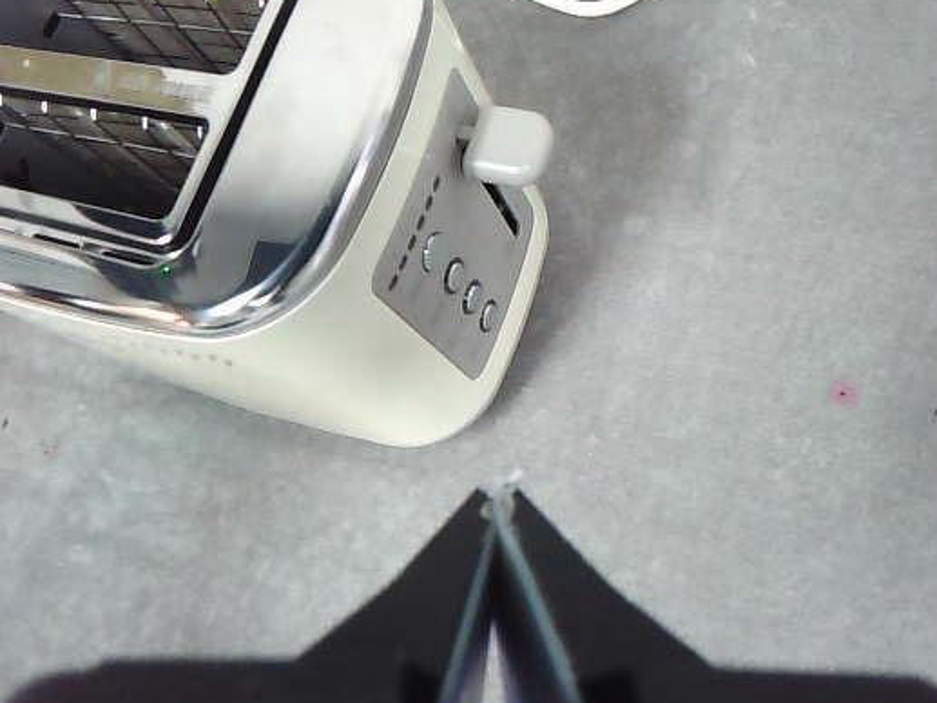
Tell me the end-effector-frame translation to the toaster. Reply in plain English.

The end effector reaches the toaster with its fingertips after moving 5.3 in left, 2.1 in up and 7.4 in forward.

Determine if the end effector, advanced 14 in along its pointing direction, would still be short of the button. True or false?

false

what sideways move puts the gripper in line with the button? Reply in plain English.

The horizontal offset in the image from the tool tip to the button is 0.5 in left.

